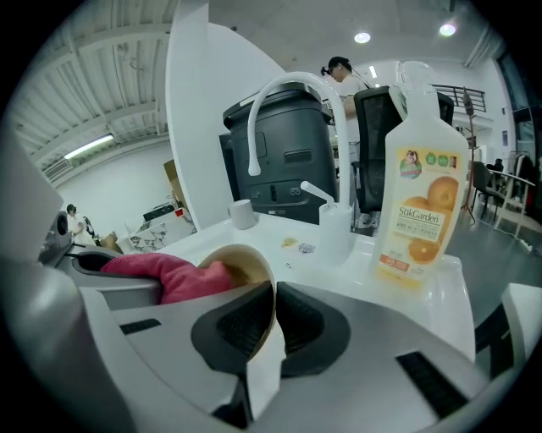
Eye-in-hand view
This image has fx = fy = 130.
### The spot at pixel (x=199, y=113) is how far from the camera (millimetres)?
515 mm

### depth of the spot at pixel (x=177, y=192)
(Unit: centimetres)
146.2 cm

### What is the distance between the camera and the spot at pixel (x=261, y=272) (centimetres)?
13.0 cm

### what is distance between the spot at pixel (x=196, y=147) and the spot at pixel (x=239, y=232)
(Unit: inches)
20.4 in

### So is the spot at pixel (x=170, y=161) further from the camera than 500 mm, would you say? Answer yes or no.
yes

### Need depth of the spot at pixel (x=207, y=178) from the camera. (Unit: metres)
0.635 m

